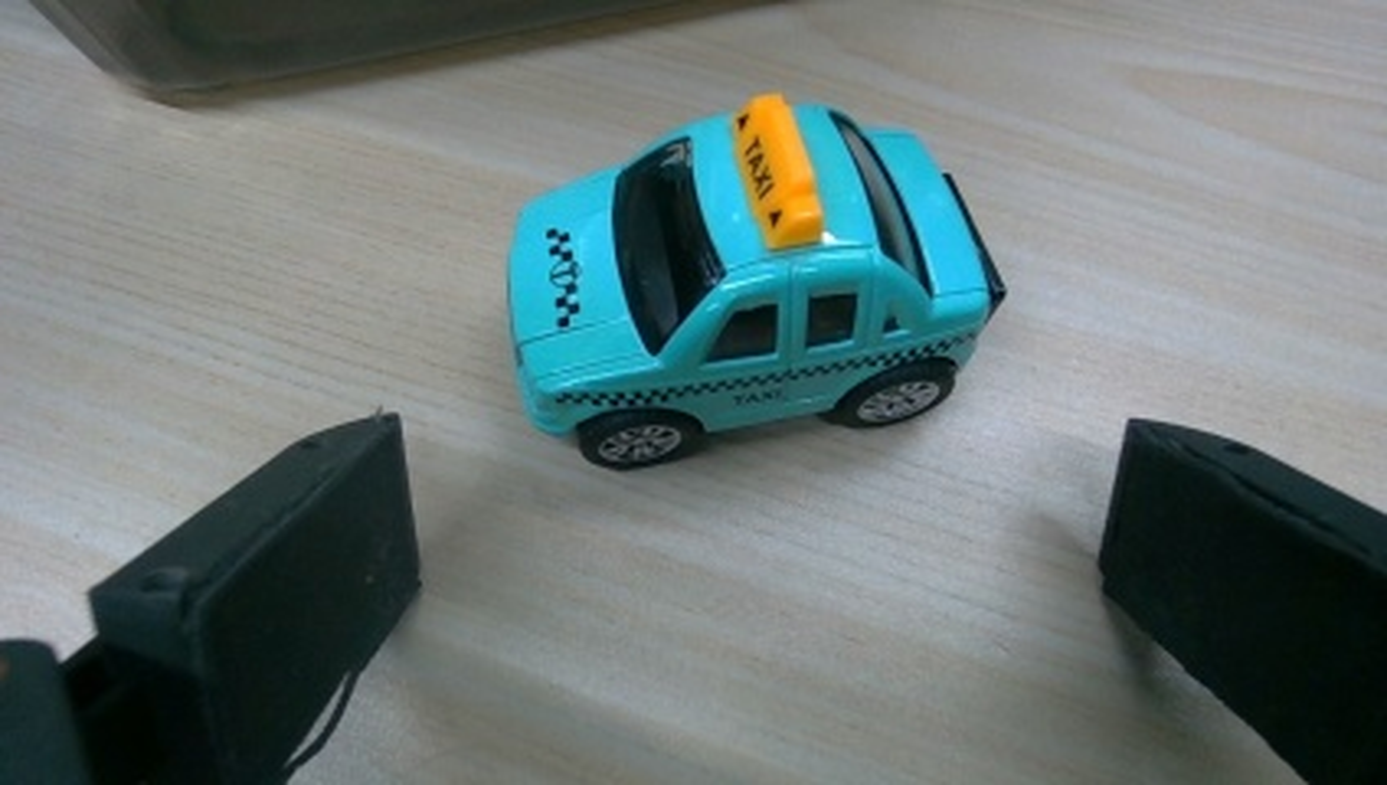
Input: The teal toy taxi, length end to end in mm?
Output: 62 mm
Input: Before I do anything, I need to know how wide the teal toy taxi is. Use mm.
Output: 39 mm
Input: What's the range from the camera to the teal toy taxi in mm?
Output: 81 mm
